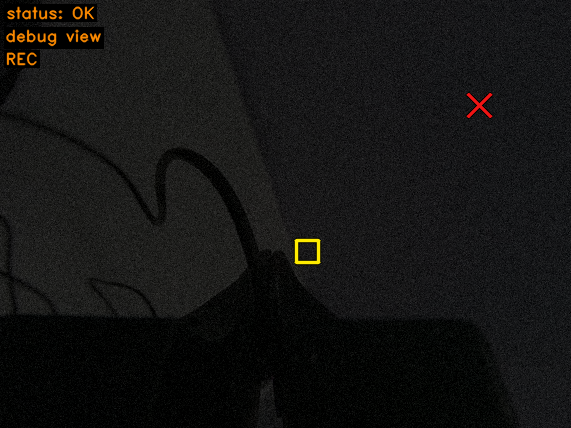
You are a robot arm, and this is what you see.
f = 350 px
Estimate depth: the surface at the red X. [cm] 53.5 centimeters
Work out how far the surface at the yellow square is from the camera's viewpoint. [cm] 79.3 centimeters
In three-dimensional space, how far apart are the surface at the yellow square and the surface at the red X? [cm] 43.7 centimeters
